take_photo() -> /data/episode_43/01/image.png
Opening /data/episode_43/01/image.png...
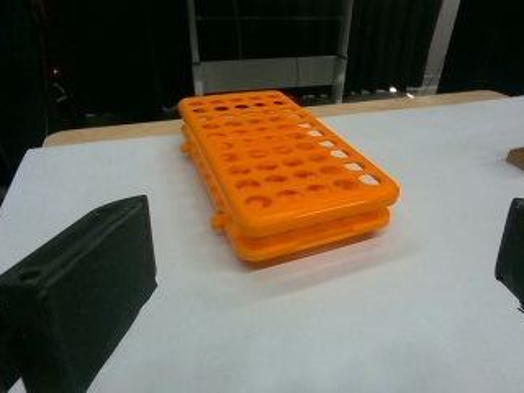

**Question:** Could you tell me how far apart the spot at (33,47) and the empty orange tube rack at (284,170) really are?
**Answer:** Around 124.4 centimetres.

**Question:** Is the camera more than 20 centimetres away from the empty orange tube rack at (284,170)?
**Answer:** Yes.

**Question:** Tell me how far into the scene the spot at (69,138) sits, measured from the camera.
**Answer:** The camera is 48.0 centimetres from the spot at (69,138).

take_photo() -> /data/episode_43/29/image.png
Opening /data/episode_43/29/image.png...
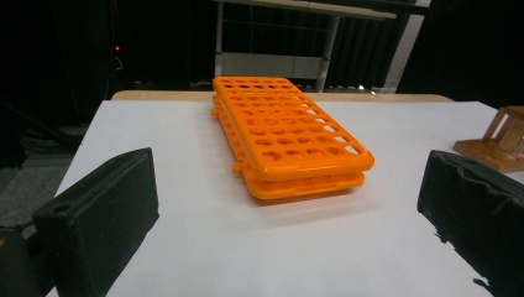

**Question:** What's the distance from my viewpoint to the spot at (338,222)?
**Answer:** It's 25.2 centimetres away.

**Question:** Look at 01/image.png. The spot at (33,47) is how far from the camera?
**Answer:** It's roughly 117.5 centimetres from the lens.

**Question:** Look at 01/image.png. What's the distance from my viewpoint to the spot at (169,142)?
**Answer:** Maybe 42.7 centimetres.

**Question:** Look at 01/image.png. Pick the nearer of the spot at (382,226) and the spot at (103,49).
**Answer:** The spot at (382,226), by the look of it.

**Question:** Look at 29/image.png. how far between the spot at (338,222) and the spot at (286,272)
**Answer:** Roughly 7.9 centimetres in a straight line.

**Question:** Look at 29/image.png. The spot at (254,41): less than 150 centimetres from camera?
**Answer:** No.

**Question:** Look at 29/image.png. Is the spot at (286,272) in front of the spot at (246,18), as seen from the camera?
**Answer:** Yes.

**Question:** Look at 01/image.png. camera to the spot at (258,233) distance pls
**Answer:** Estimated at 22.6 centimetres.

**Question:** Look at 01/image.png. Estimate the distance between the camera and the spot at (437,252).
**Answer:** The spot at (437,252) sits about 26.5 centimetres away.

